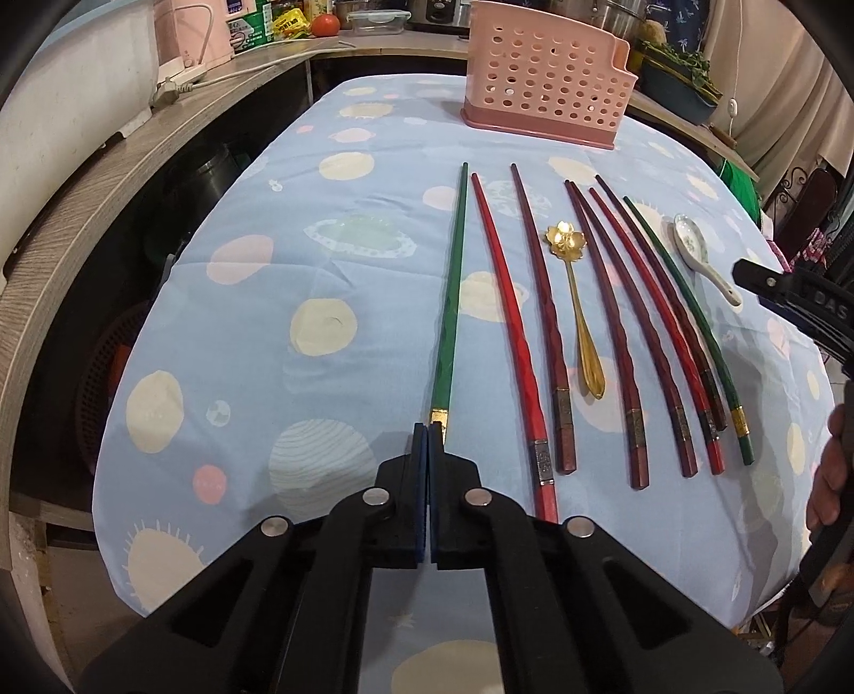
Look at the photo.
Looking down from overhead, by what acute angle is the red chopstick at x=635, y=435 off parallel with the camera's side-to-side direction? ~85°
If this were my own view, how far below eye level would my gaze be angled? ~61°
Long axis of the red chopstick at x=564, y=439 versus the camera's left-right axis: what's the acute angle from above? ~89°
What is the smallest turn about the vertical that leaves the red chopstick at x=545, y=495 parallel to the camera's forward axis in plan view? ~11°
